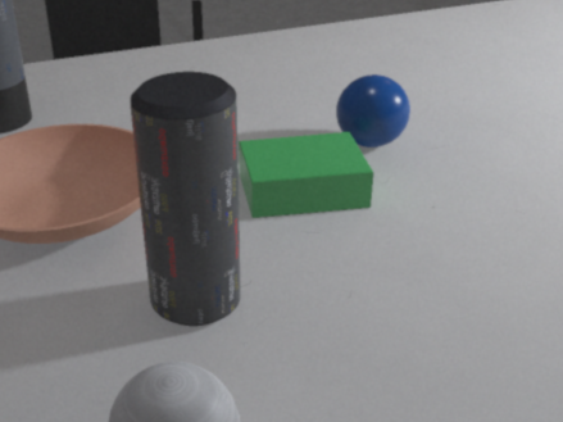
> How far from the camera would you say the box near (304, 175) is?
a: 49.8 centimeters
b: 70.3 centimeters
a
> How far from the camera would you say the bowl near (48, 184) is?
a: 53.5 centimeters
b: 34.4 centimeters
a
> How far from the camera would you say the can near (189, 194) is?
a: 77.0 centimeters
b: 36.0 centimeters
b
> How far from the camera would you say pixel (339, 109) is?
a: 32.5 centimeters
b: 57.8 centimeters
b
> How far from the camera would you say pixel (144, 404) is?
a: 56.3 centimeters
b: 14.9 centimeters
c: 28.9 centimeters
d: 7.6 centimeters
c
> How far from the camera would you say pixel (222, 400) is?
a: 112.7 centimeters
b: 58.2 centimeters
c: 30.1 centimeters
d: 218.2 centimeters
c
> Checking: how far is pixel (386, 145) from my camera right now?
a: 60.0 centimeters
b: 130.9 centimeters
a
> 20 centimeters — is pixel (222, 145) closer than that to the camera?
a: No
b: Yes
a
